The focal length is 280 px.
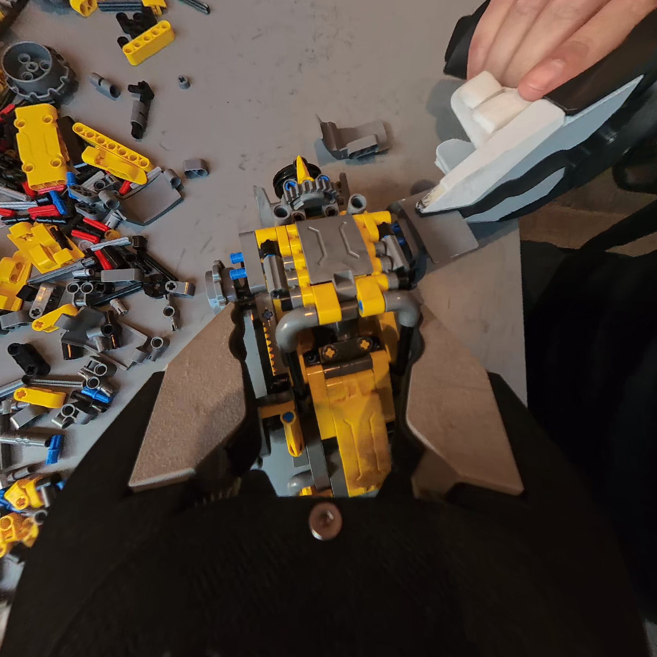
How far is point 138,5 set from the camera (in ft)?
0.67

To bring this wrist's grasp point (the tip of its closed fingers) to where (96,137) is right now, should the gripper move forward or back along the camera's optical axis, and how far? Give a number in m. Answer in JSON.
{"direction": "forward", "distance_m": 0.031}

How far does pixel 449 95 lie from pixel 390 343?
22.6 centimetres

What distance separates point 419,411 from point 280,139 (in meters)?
0.21

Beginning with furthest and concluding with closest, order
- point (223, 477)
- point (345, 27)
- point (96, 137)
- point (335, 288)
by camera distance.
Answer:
1. point (345, 27)
2. point (96, 137)
3. point (335, 288)
4. point (223, 477)

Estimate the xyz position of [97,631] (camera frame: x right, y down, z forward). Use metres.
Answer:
(-0.032, 0.042, 0.038)

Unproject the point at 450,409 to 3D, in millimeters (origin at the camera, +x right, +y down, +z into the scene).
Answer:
(34, 22, 76)

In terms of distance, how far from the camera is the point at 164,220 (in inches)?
7.41

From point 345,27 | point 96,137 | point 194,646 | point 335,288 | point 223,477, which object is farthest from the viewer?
point 345,27

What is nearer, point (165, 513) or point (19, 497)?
point (165, 513)

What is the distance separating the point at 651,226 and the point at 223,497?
2.096 ft

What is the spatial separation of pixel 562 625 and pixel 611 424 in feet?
0.90

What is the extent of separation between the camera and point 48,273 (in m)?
0.17

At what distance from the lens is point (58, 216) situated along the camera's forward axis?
178 millimetres

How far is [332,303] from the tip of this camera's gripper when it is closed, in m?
0.06

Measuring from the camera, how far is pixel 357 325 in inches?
4.83

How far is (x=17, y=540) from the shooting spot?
0.15 meters

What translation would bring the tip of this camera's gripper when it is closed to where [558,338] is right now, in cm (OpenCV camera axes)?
(23.6, 2.5, 13.0)

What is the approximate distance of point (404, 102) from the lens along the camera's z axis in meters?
0.21

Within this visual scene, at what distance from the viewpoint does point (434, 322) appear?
11.2cm

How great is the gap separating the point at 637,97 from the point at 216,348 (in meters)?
0.22

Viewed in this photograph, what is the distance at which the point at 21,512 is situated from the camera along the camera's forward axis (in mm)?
154

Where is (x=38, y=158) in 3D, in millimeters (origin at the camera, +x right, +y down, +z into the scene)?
(-187, -110, 178)

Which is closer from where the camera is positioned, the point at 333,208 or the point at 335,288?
the point at 335,288

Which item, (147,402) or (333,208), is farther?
(333,208)

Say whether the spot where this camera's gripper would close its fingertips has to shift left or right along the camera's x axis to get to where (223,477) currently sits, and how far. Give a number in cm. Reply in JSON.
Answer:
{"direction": "left", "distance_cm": 2.5}

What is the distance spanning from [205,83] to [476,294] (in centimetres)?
25.2
